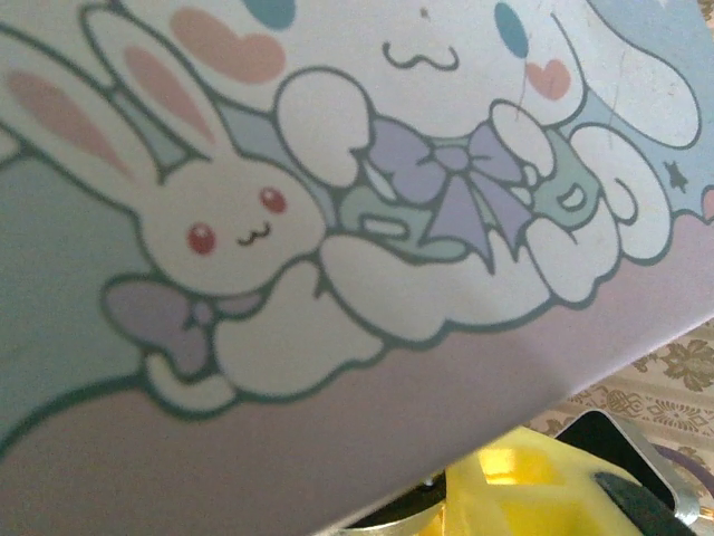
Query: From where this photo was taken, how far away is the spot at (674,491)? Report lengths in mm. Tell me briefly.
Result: 145 mm, roughly.
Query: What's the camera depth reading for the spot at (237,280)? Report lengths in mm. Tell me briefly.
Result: Looks like 49 mm.
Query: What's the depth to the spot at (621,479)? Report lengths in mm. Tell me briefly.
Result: The camera is 60 mm from the spot at (621,479).
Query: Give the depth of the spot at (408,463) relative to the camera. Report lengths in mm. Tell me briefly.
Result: Around 52 mm.
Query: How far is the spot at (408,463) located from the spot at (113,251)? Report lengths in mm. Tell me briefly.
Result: Roughly 41 mm in a straight line.
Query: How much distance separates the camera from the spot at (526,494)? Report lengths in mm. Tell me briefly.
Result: Somewhere near 59 mm.
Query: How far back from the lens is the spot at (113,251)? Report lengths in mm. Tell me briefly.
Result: I'd estimate 43 mm.
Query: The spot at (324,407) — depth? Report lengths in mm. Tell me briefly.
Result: The spot at (324,407) sits about 50 mm away.
